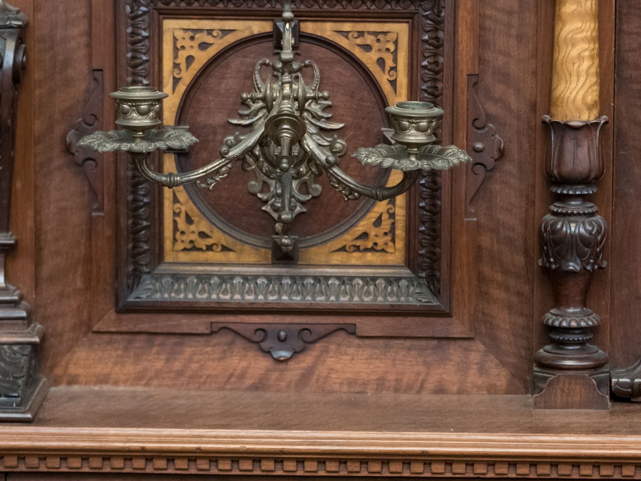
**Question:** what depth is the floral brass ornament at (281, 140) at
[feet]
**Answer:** 4.3

